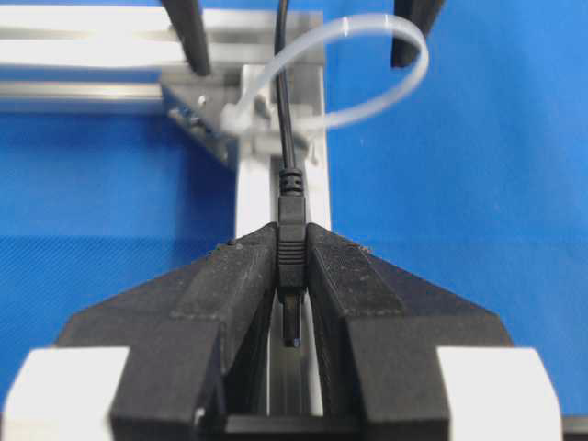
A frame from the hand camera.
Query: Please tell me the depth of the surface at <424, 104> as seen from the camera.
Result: 23.6 cm
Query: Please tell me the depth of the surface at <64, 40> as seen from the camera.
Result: 20.5 cm
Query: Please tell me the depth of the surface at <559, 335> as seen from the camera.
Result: 18.9 cm
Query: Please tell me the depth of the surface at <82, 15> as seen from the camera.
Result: 21.2 cm
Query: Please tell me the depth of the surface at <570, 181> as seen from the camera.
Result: 22.0 cm
